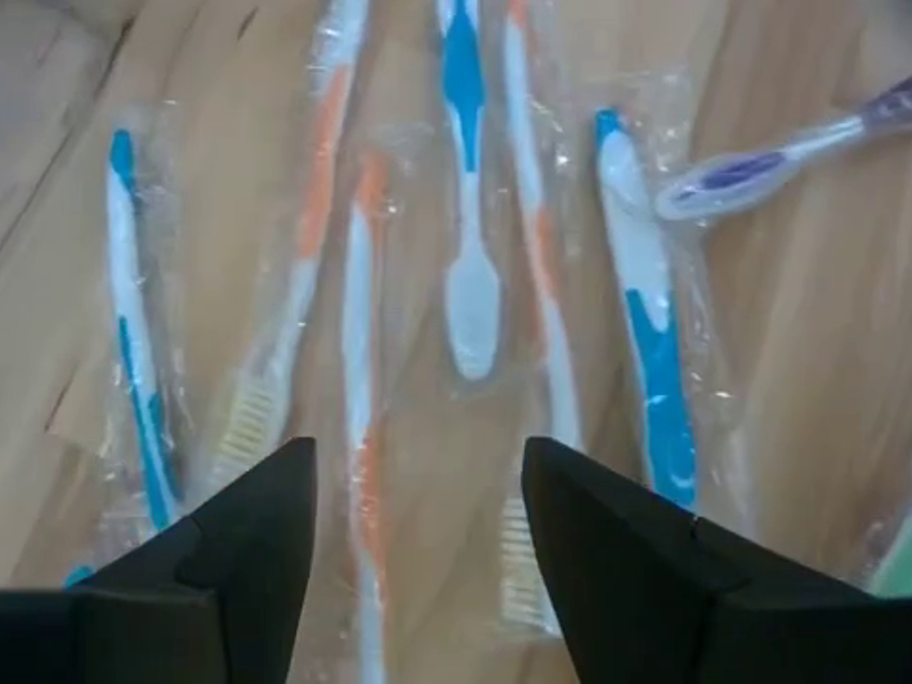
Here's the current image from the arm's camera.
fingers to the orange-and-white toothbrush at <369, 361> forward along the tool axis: 0.06 m
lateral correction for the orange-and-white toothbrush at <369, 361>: left
